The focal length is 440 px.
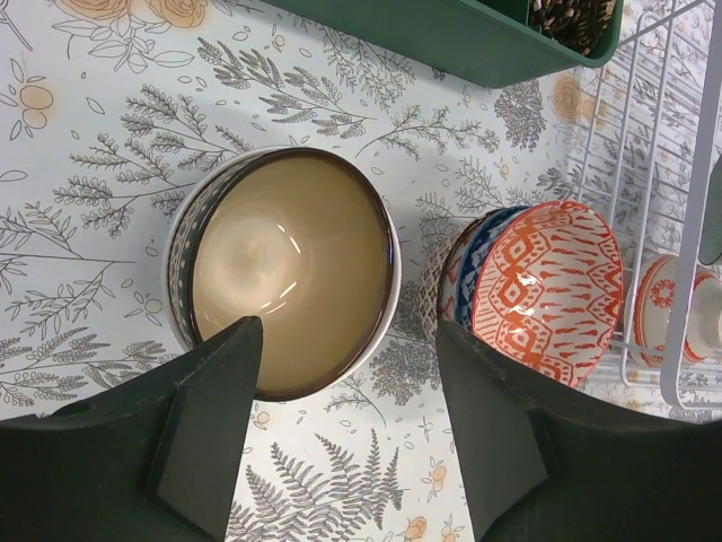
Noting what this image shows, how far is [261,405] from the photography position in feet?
0.885

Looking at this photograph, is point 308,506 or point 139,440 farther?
point 308,506

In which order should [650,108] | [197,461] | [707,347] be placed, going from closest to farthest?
[197,461], [707,347], [650,108]

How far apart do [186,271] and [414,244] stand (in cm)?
18.9

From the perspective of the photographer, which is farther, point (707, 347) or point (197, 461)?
point (707, 347)

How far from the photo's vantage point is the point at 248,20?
25.0 centimetres

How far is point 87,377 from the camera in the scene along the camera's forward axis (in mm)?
225

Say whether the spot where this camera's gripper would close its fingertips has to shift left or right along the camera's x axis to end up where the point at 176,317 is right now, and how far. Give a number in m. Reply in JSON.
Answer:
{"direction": "left", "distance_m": 0.068}

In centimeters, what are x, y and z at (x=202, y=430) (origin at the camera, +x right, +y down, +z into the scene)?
(-3.2, 3.3, 9.3)

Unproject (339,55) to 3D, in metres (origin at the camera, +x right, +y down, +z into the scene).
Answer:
(-0.008, -0.138, 0.278)

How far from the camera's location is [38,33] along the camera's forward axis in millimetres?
206

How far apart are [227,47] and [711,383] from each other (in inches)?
25.53

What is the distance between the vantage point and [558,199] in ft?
1.260

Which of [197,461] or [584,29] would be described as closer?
[197,461]

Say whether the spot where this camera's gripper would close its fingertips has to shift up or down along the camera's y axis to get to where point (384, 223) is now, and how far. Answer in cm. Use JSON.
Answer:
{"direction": "up", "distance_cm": 4.4}

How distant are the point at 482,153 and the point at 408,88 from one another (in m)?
0.078

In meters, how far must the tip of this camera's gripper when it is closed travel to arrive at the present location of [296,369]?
0.074

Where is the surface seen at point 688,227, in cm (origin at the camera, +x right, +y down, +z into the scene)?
(21.5, -3.0, 28.0)

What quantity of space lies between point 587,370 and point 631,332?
172 mm

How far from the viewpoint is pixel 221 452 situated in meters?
0.106

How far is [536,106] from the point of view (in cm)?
36.3

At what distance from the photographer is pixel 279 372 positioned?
206 millimetres

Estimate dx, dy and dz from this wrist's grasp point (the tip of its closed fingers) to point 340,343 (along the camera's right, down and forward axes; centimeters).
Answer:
(-0.5, 1.7, 7.8)

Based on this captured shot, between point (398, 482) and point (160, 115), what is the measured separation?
288 mm

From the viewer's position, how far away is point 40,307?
0.700ft

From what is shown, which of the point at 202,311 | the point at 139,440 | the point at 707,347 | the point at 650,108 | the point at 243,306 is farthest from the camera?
the point at 650,108

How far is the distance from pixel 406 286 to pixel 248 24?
0.191m
